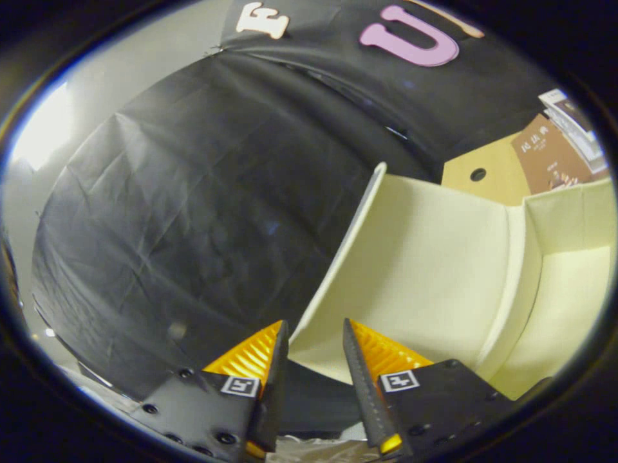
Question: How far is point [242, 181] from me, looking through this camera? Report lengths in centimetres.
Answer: 57.3

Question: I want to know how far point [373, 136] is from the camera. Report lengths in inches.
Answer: 27.5

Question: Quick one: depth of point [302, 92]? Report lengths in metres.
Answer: 0.673

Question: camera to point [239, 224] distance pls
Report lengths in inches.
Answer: 21.8

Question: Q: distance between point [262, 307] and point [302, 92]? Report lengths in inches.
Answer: 35.3

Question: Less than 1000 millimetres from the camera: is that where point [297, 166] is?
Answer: Yes.

